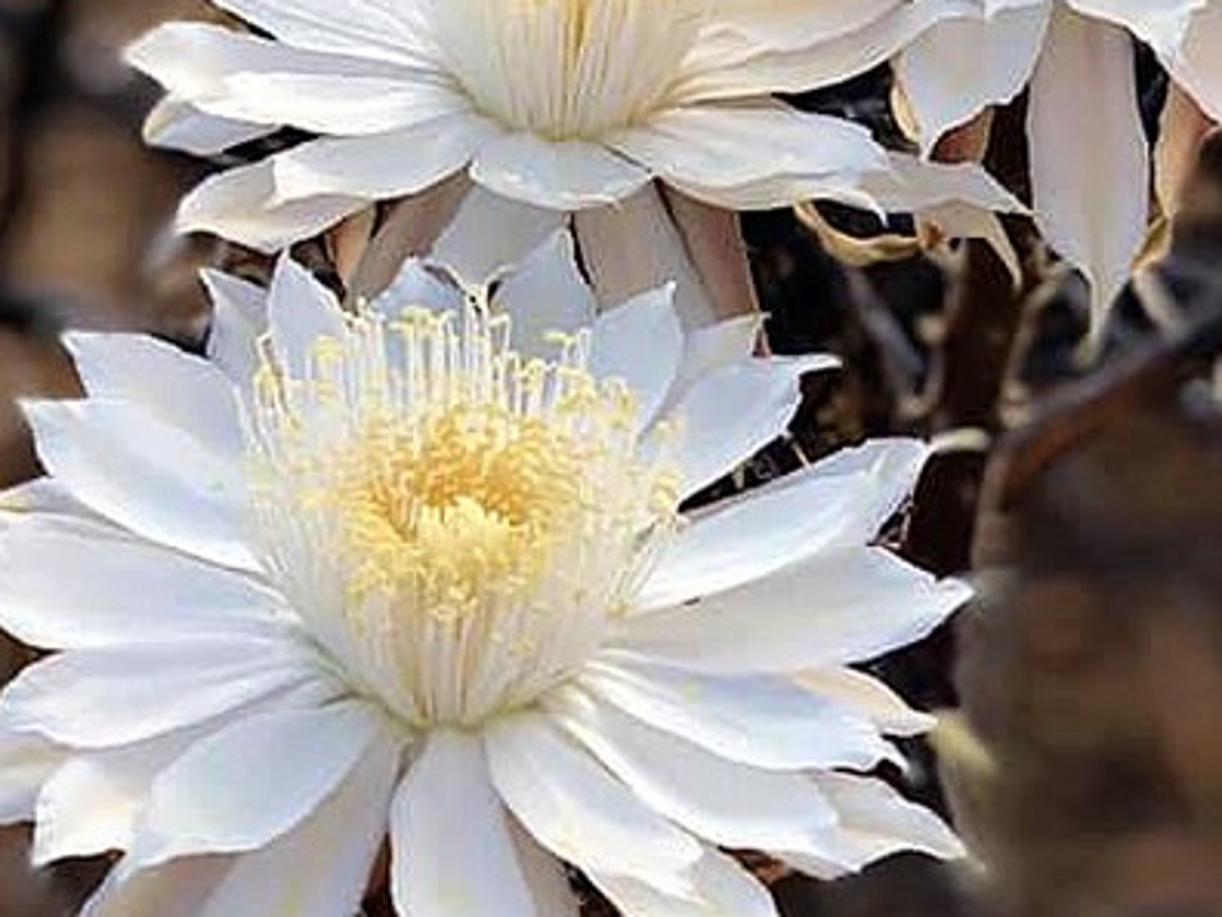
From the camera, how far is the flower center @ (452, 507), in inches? 15.4 inches.
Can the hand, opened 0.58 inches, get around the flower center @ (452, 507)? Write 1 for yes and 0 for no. 0
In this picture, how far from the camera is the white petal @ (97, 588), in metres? 0.384 metres.
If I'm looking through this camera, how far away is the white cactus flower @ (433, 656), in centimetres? 38.3 centimetres.
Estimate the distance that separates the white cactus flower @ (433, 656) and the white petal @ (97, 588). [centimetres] 2.6 centimetres.
